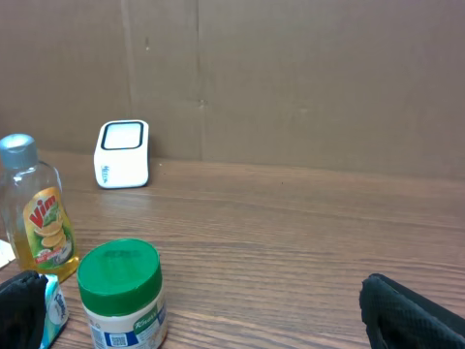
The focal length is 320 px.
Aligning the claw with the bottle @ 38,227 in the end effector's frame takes 7 in to the left and 4 in down.
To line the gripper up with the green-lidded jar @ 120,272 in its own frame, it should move 3 in to the left and 4 in down.
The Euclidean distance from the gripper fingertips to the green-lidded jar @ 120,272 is 7 in.
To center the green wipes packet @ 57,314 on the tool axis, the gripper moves 6 in to the left and 6 in down.
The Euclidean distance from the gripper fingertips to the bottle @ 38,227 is 11 in.
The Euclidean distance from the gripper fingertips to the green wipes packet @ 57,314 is 10 in.
